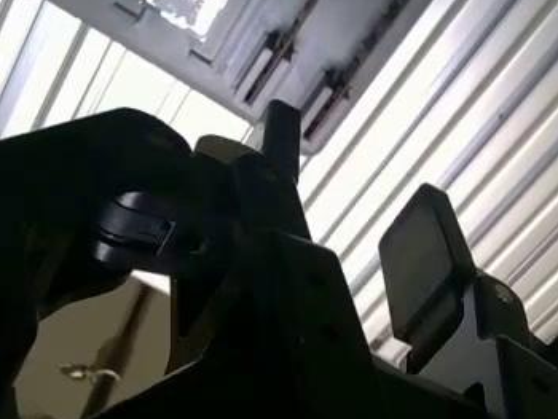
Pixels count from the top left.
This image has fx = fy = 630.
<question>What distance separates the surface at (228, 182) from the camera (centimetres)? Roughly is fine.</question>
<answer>11 cm</answer>
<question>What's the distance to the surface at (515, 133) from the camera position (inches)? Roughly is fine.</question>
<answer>14 in</answer>
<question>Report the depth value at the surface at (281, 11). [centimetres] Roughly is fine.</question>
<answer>32 cm</answer>
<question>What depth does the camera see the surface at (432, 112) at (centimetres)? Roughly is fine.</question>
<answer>35 cm</answer>
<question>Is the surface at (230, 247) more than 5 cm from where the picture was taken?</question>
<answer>yes</answer>
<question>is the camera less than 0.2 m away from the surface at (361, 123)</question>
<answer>no</answer>
